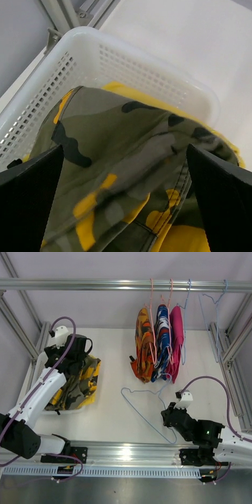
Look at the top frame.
- How far forward of the tool tip is the white perforated basket near (130, 52), along the tool axis?
[A] 0.05 m
[B] 0.10 m
[C] 0.42 m
[D] 0.21 m
- D
- how much further does the gripper need to advance to be level with the olive-yellow camouflage trousers near (125, 149)
[A] 0.29 m
[B] 0.10 m
[C] 0.17 m
[D] 0.06 m
- D
